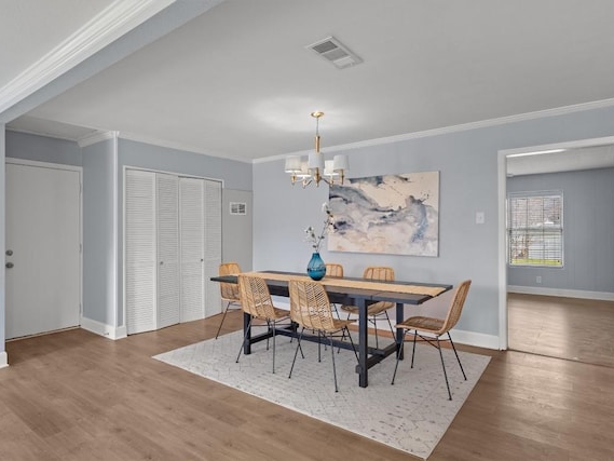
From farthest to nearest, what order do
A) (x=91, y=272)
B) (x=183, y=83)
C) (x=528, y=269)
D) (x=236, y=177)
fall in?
(x=528, y=269) → (x=236, y=177) → (x=91, y=272) → (x=183, y=83)

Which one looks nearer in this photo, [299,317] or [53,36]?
[53,36]

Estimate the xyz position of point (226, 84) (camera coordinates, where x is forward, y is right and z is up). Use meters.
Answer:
(3.14, -0.66, 1.18)

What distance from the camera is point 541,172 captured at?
7.63 m

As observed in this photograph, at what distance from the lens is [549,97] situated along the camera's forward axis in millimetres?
3567

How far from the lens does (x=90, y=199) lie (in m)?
4.99

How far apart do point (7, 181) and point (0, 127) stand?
107 cm

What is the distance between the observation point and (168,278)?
5.22m

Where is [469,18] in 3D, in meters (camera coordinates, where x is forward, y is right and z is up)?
(2.19, 0.91, 1.18)

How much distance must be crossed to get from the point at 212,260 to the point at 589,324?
5388 mm

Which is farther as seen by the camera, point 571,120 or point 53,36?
point 571,120

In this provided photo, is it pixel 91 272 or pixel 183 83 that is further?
pixel 91 272

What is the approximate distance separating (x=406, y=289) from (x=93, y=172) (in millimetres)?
4125

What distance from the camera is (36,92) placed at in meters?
2.82

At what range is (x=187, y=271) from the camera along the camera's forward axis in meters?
5.49

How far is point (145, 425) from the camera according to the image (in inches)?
101

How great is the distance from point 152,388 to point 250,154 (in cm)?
385

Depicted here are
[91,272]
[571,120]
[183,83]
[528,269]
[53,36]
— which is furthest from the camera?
[528,269]

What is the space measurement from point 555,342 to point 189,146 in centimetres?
523

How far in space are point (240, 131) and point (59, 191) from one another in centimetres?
245

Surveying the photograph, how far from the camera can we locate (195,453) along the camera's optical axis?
7.40ft

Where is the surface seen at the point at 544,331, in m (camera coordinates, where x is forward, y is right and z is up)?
(5.03, 3.02, -1.29)

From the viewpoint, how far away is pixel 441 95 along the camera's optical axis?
345cm
